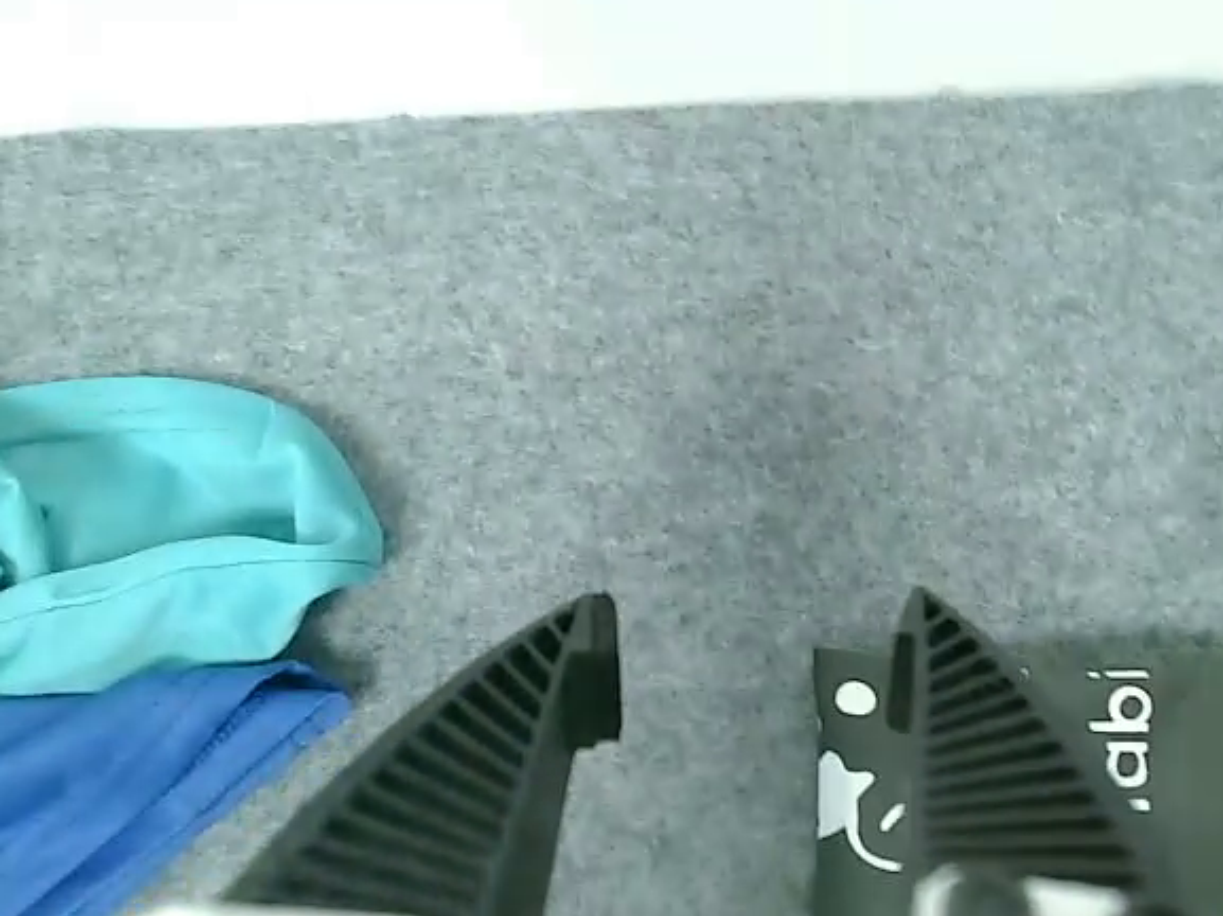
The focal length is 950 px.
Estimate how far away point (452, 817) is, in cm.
9.2
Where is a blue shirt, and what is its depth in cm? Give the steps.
Pixel: (130, 779)
Edge pixels: (55, 696), (184, 845)
Apparent span = √((184 - 55)² + (845 - 696)²) = 197 px
Actual span ≈ 5.4 cm
Distance from the camera = focal length · actual span / apparent span = 950 · 5.4 / 197 = 26.0 cm
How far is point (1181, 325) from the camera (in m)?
0.36
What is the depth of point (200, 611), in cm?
25.5
